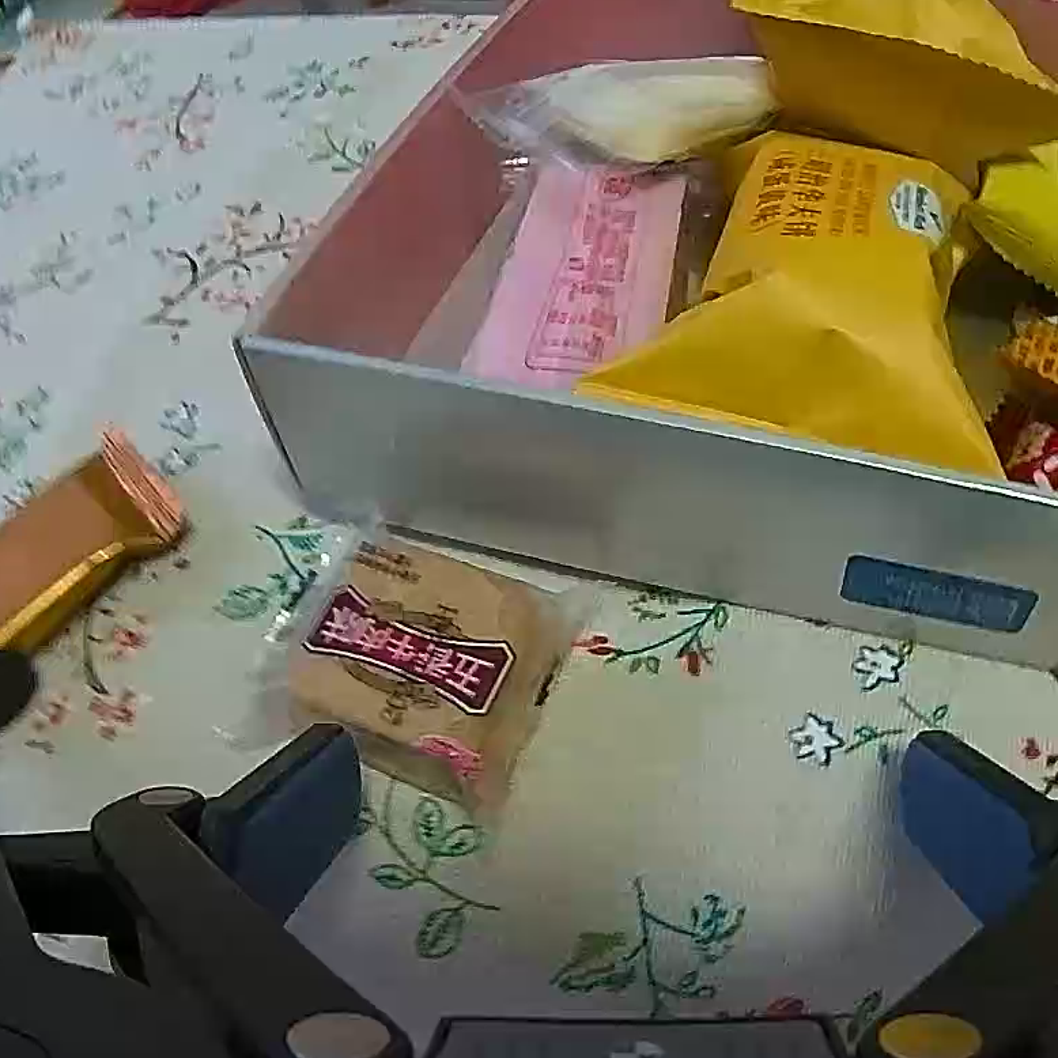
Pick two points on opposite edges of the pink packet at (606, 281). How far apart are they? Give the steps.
Real size ≈ 3.3 cm
Edges: (507, 262), (668, 293)
Size in the image = √((668 - 507)² + (293 - 262)²) = 164 px
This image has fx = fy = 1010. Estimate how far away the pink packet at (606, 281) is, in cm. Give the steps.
Distance from the camera = focal length × real size / size in the image = 1010 × 3.3 / 164 = 20.3 cm
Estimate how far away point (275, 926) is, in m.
0.068
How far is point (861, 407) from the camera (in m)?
0.159
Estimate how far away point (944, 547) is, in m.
0.151
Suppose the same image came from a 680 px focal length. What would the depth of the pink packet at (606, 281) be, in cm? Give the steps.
Distance from the camera = focal length × real size / size in the image = 680 × 3.3 / 164 = 13.7 cm
